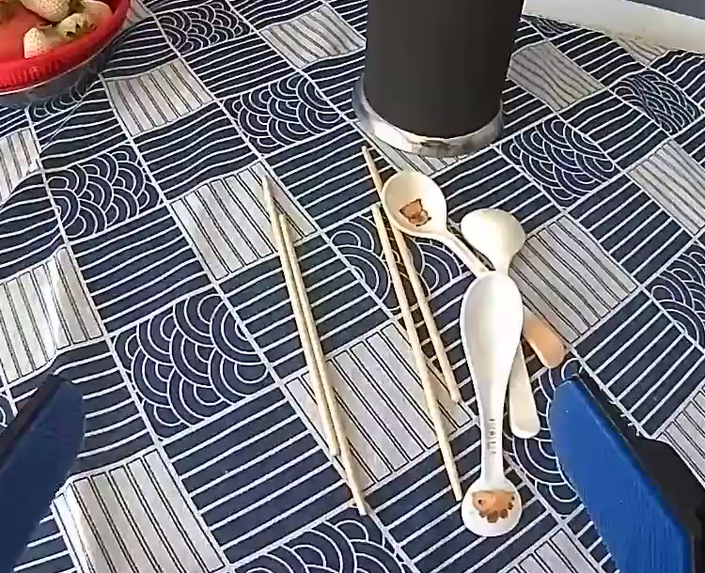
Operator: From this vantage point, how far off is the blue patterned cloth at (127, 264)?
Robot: 347 mm.
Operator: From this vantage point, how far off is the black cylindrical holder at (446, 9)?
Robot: 311 mm.
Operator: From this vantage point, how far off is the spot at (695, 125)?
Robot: 439 mm.
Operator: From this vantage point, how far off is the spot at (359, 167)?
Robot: 396 mm.
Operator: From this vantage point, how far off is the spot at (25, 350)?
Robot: 310 mm.
